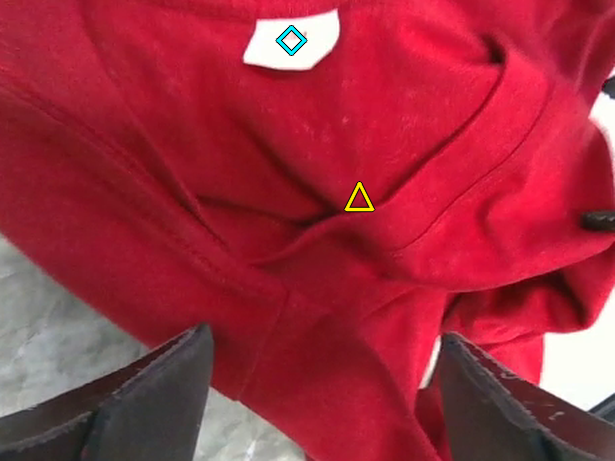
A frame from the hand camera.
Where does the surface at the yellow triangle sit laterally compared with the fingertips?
Probably 1.0cm to the right.
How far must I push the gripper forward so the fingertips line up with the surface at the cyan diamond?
Roughly 6.6cm.
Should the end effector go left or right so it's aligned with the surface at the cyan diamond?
For the surface at the cyan diamond, it's left.
